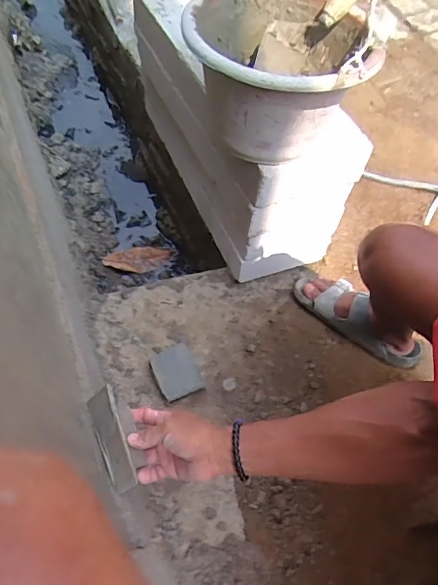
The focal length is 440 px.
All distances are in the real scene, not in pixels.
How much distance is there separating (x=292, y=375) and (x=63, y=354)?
0.402m

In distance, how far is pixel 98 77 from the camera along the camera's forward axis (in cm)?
161.8

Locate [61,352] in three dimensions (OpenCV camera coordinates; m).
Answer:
(-0.197, 0.075, 0.550)

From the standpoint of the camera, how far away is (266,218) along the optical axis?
71.6 cm

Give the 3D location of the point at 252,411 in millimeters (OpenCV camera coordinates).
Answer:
(55, 196, 729)

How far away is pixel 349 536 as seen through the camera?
640mm

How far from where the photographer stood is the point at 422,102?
3.960 feet

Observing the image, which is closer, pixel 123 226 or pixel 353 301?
pixel 353 301

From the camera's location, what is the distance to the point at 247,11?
0.612 metres

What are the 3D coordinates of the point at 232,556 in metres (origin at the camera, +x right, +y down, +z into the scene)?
(0.020, 0.376, 0.625)

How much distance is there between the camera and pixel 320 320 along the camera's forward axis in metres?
0.851

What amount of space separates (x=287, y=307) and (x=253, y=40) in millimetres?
450

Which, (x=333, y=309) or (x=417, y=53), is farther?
(x=417, y=53)

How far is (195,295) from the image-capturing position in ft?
2.726

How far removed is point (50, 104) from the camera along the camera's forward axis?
1.574m

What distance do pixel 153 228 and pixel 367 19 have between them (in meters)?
0.913

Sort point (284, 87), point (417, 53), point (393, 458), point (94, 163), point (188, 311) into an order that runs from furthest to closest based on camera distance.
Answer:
point (94, 163), point (417, 53), point (188, 311), point (284, 87), point (393, 458)

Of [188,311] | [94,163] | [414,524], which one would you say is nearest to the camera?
[414,524]

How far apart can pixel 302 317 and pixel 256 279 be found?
4.50 inches

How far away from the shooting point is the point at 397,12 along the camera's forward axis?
1.256m

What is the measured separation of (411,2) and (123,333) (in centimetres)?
125.9

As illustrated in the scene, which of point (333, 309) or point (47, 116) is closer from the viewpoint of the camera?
point (333, 309)

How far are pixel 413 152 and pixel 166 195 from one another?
688mm
